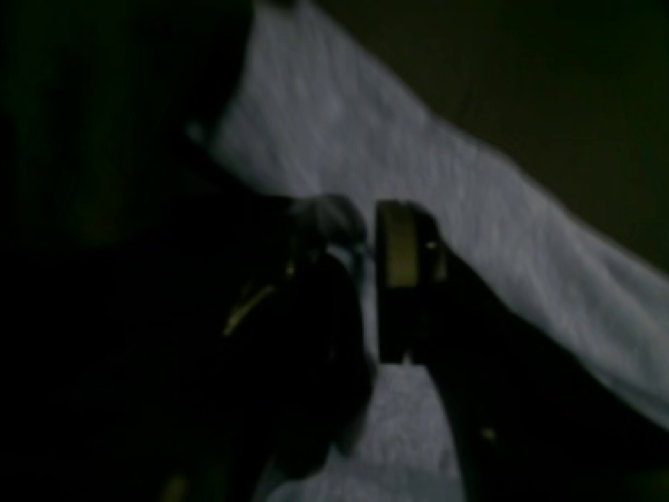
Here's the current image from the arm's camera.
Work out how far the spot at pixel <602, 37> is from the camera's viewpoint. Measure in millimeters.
About 316 mm.

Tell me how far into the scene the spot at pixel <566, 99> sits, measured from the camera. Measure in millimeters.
The spot at pixel <566, 99> sits about 268 mm away.

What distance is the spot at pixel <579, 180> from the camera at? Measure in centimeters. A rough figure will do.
Around 25 cm.

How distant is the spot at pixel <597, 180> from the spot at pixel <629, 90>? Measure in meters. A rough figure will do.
Best guess: 0.13 m.

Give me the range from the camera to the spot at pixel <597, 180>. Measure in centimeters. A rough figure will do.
Around 27 cm.

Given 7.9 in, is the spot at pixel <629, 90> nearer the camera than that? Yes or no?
no

